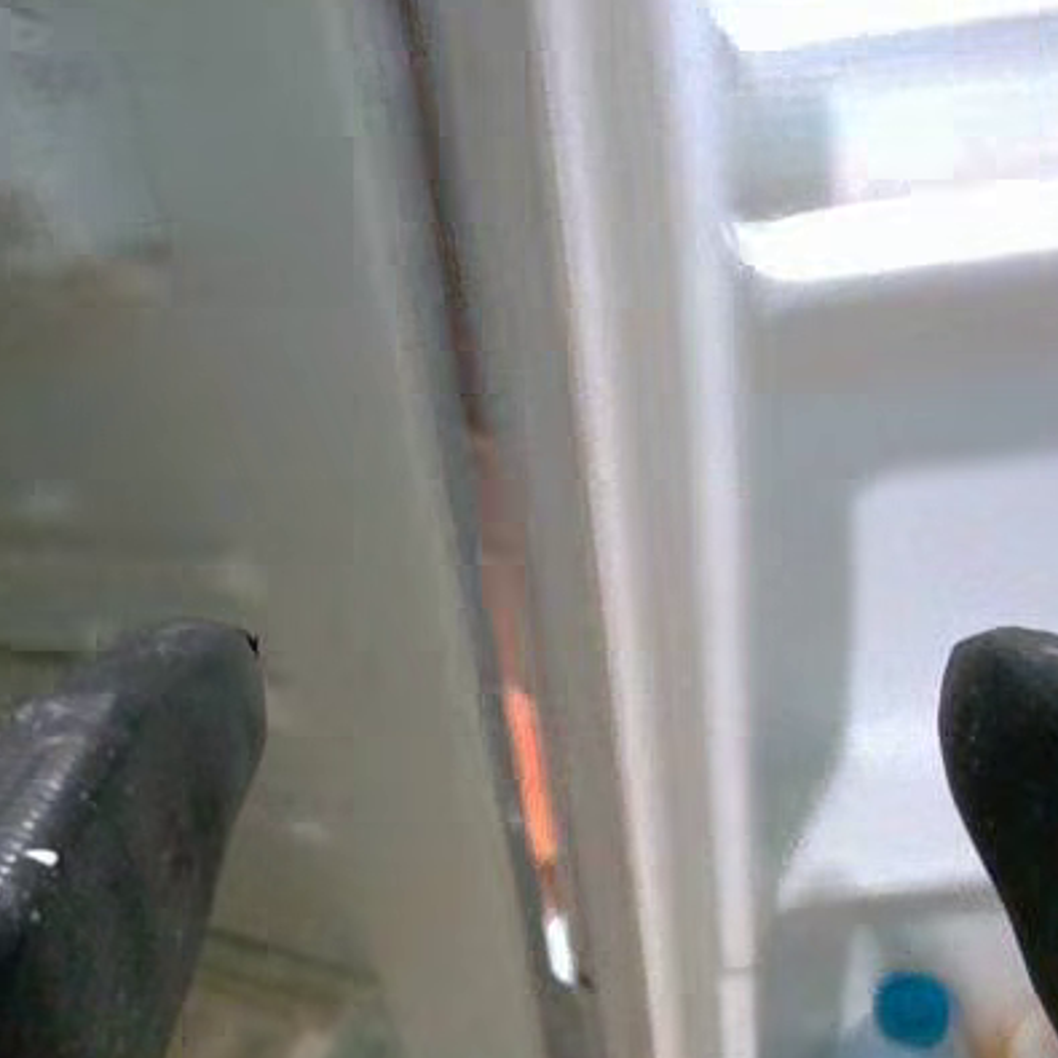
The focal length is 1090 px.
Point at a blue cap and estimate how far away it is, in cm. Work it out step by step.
Position in the image: (914, 1008)
Endpoints: (873, 1003), (950, 1014)
Size in the image = √((950 − 873)² + (1014 − 1003)²) = 78 px
True size ≈ 2.9 cm
Depth = focal length × true size / size in the image = 1090 × 2.9 / 78 = 40.5 cm
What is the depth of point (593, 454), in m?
0.283
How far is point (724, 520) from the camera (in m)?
0.233
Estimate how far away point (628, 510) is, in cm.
27.4
